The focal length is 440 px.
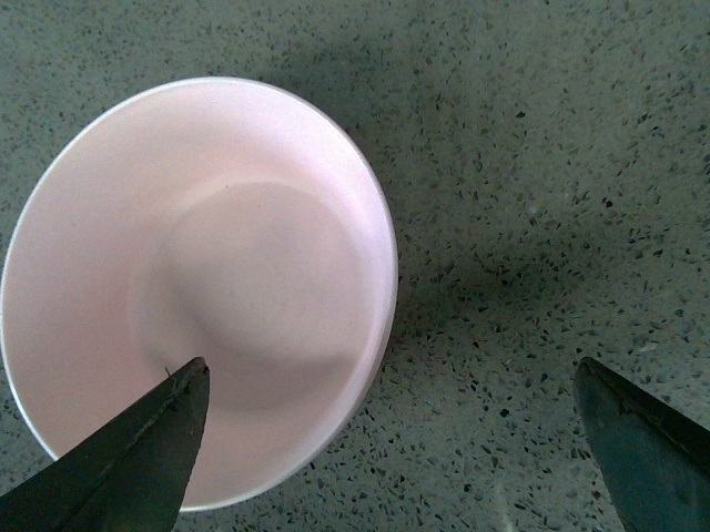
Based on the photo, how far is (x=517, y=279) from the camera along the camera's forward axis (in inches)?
5.69

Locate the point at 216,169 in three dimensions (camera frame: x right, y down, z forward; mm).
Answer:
(-52, -38, 164)

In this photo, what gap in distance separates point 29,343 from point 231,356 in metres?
0.062

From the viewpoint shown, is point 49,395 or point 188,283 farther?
point 188,283

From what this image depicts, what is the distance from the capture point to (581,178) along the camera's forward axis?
0.147 metres

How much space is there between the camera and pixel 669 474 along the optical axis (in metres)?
0.074

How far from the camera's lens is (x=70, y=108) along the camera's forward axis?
0.652ft

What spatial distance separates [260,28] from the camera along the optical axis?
0.186m

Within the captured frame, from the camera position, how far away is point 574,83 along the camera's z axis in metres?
0.154

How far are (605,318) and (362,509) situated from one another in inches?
3.83

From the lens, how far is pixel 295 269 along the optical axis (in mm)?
159

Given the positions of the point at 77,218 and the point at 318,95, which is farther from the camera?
the point at 318,95

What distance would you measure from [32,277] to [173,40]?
12.0cm

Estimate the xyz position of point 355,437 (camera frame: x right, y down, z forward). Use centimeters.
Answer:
(0.0, 5.4, 14.4)

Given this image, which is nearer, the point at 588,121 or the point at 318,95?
the point at 588,121

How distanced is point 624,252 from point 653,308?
0.019m

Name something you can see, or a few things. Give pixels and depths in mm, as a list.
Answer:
- bowl (201,278): 167 mm

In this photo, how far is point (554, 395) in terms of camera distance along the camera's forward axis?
0.135 metres
